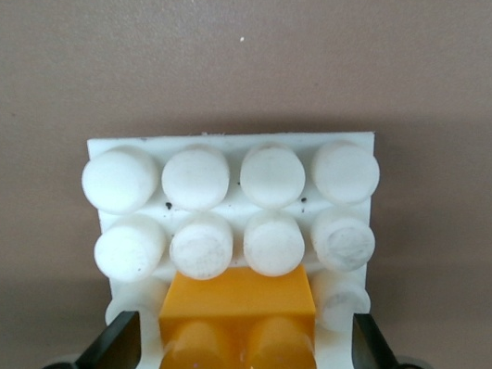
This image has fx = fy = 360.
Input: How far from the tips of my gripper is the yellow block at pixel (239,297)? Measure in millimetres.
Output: approx. 22 mm
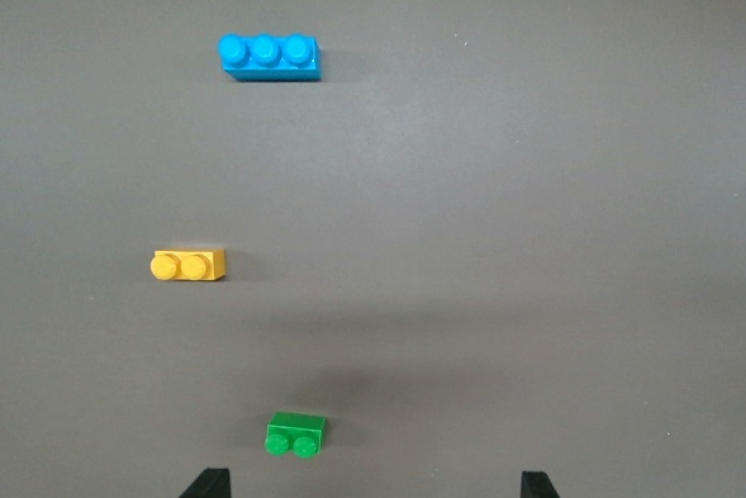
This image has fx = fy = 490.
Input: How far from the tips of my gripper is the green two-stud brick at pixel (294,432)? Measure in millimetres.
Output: approx. 426 mm
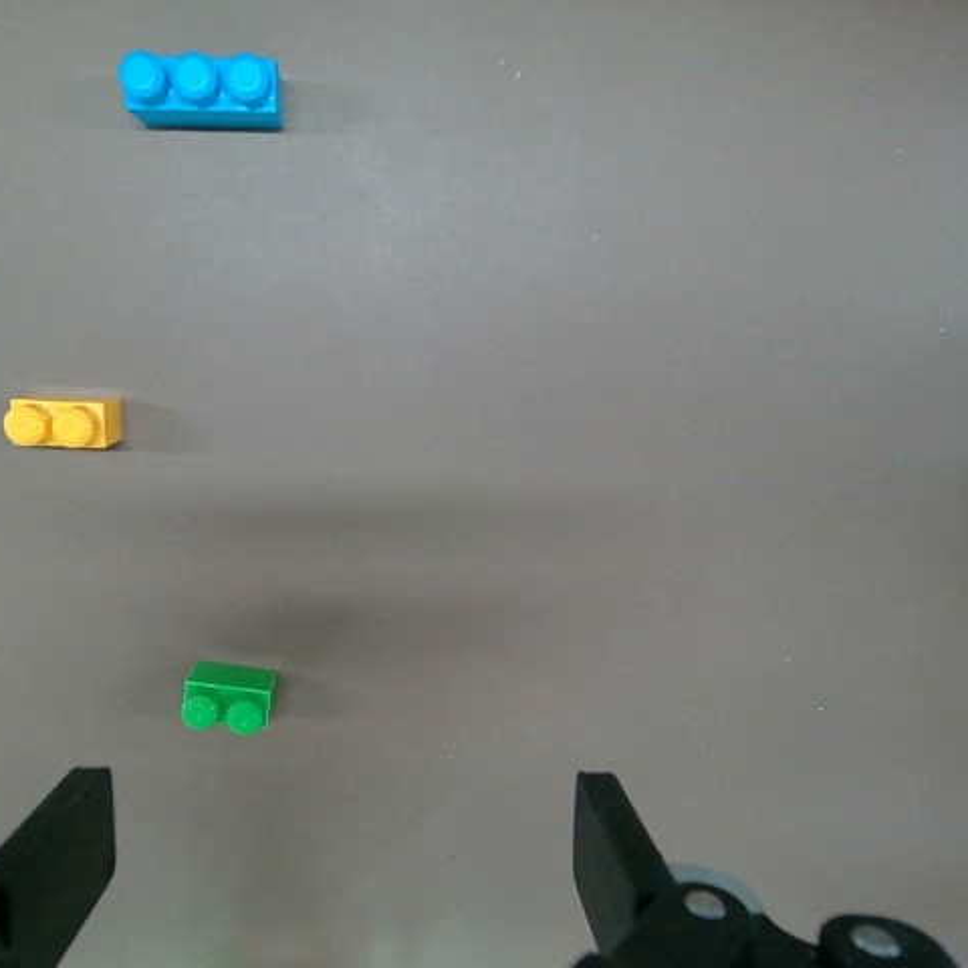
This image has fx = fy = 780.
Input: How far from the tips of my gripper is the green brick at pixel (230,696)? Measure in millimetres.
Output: approx. 419 mm
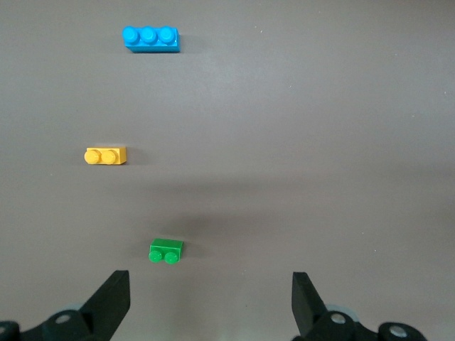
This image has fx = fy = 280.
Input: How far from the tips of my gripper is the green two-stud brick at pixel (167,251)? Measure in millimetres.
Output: approx. 424 mm
